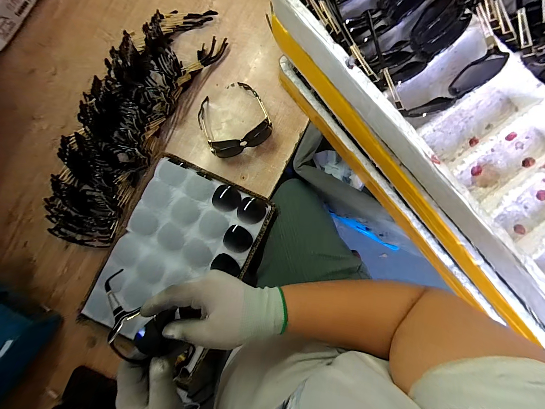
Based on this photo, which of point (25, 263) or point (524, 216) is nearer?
point (524, 216)

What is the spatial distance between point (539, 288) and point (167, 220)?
58.4 centimetres

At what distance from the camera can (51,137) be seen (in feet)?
2.02

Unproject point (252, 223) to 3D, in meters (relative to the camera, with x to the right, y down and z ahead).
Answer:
(-0.044, 0.041, 0.511)

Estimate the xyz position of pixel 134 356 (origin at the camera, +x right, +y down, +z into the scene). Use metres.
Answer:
(-0.164, 0.180, 0.287)

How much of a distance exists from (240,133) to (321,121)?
187 millimetres

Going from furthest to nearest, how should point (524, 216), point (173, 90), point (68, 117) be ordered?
point (68, 117)
point (173, 90)
point (524, 216)

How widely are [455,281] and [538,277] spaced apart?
0.21 m

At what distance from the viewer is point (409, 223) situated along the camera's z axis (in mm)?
471

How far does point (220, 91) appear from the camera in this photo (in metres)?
0.58

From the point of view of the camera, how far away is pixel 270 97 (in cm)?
57.6

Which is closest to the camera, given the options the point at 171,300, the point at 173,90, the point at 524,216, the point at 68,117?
the point at 171,300

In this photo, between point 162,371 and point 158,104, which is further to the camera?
point 158,104

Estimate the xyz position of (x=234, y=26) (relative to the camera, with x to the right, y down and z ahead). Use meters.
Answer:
(-0.094, -0.437, 0.594)

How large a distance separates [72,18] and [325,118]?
69.3 cm

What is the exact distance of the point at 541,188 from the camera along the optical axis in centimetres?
33.4

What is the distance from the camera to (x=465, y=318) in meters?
0.24

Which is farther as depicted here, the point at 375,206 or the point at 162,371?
the point at 375,206

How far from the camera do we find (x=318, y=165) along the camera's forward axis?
61.2 cm

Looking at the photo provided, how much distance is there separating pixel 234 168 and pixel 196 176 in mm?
90

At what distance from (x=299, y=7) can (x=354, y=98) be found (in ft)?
0.46

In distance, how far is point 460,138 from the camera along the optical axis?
13.46 inches

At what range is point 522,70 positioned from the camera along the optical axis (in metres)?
0.32
